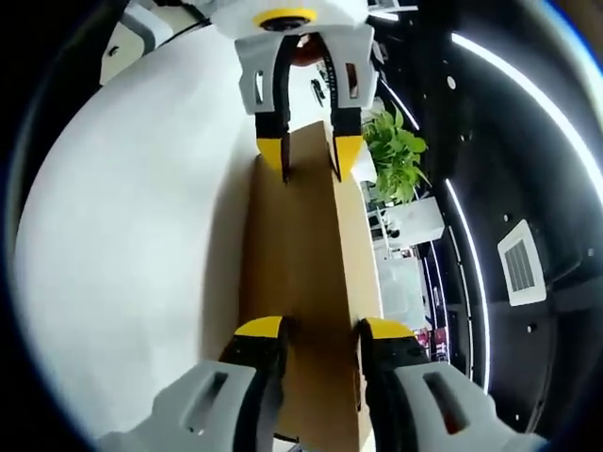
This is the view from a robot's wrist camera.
<question>Can you measure the point at (186,363) to the green plant at pixel (396,151)?
Options: 711 millimeters | 1190 millimeters</question>
<answer>711 millimeters</answer>
<question>Can you measure the point at (459,101) to the point at (426,166)?
Options: 8302 millimeters | 4458 millimeters | 15460 millimeters | 2394 millimeters</question>
<answer>2394 millimeters</answer>
<question>From this vantage point, how far off is the green plant at pixel (396,151)?
Options: 173 millimeters | 591 millimeters | 261 millimeters | 392 millimeters</question>
<answer>591 millimeters</answer>
<question>Compared with the point at (476,168), is the point at (426,166) farther from the camera?
Options: No | Yes</question>
<answer>Yes</answer>
<question>Estimate the true distance between the point at (476,168) and the point at (344,110).
Options: 1659 millimeters | 3546 millimeters | 7579 millimeters</question>
<answer>3546 millimeters</answer>
<question>How distant is the point at (290,163) from the point at (197,359)?
Options: 190 millimeters | 375 millimeters</question>
<answer>190 millimeters</answer>
<question>From the camera, how far is the point at (459,101)?
Options: 2918 millimeters | 2015 millimeters</question>
<answer>2015 millimeters</answer>
